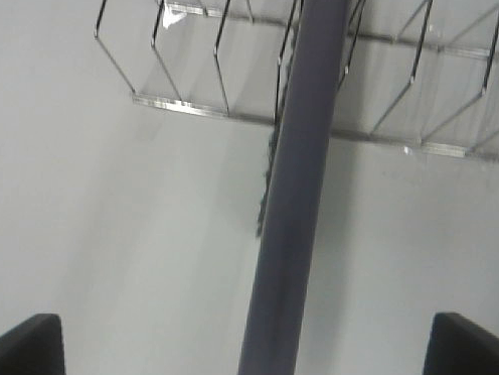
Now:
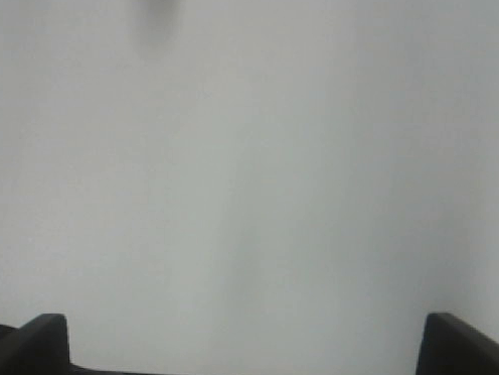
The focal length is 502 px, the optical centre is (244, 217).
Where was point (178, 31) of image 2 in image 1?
out of view
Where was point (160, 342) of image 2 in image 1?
out of view
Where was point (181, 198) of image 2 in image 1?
out of view
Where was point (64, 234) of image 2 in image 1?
out of view
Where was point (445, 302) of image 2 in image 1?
out of view
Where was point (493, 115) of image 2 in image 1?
out of view
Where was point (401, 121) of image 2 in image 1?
out of view
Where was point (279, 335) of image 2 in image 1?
out of view
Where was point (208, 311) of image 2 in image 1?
out of view
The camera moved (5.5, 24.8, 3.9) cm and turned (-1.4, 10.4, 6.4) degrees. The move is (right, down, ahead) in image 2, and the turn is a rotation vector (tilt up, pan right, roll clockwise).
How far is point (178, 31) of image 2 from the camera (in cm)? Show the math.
In image 1: out of view, so can't triangulate
Estimated depth ~ 34.8 cm
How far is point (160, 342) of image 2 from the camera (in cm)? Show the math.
In image 1: out of view, so can't triangulate
Estimated depth ~ 33.7 cm
